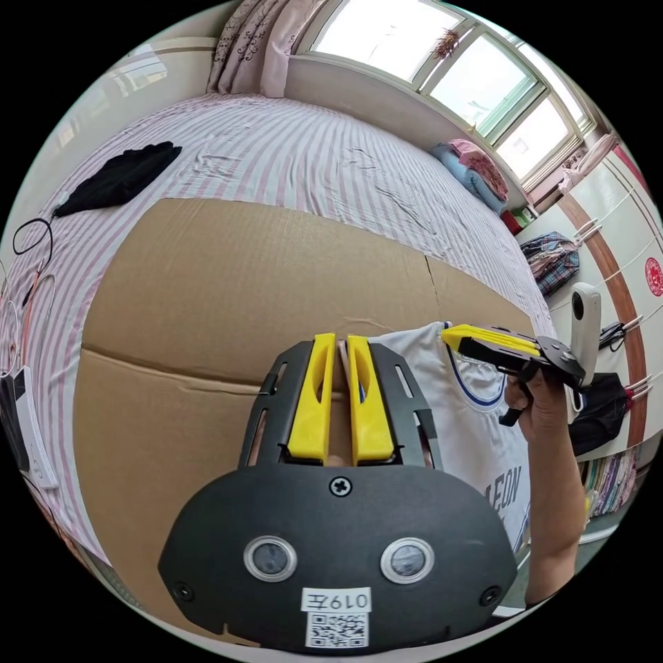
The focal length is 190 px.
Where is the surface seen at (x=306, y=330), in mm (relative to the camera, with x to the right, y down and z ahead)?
(-37, -7, 248)

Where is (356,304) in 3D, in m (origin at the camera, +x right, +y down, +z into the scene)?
(0.032, -0.048, 0.288)

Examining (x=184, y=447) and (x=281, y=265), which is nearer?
(x=184, y=447)

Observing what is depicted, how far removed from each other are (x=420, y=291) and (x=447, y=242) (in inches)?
15.52

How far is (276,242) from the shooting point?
0.278 metres

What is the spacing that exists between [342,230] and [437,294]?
23.3 centimetres

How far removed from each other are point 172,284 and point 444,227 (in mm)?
830

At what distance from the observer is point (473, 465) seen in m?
0.267

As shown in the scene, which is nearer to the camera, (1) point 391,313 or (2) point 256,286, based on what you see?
(2) point 256,286

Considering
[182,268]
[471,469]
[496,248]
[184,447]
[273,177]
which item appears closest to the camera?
[184,447]

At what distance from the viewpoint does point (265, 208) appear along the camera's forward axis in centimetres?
29.5

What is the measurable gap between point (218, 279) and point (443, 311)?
0.400m

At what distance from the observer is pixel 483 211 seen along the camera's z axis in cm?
106.1

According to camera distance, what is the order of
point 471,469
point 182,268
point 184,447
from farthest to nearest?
point 471,469 > point 182,268 > point 184,447

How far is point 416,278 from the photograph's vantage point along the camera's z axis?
35.9cm

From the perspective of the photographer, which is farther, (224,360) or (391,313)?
(391,313)

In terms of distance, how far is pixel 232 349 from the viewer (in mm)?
210

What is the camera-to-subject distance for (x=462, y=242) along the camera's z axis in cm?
62.0

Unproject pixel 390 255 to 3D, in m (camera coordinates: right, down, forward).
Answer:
(0.109, -0.158, 0.355)

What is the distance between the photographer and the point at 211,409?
0.180 m

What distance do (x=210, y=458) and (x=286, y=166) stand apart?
2.152ft

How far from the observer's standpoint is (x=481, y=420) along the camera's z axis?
12.15 inches

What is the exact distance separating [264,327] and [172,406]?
149mm
